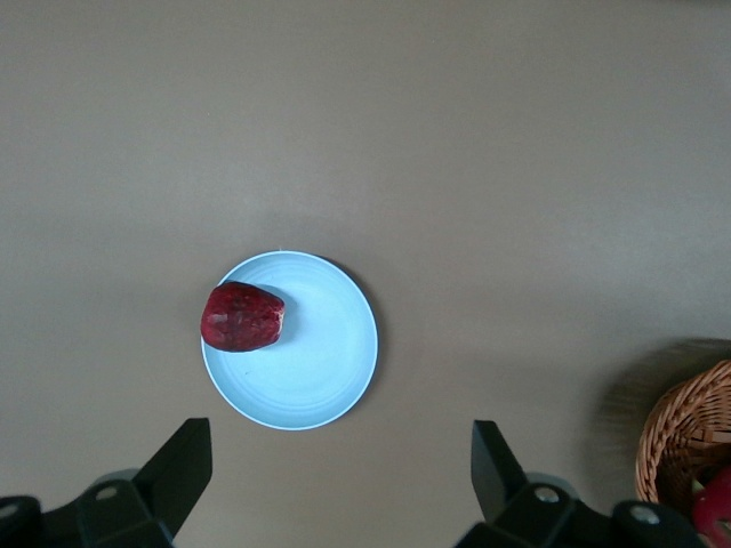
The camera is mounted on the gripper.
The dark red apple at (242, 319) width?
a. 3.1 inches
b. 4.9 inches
a. 3.1 inches
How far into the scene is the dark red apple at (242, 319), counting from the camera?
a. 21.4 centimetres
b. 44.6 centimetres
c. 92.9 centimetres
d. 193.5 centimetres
b. 44.6 centimetres
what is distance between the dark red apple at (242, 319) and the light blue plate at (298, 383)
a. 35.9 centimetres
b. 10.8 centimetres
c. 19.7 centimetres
b. 10.8 centimetres
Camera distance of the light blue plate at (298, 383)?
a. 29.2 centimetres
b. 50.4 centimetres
b. 50.4 centimetres
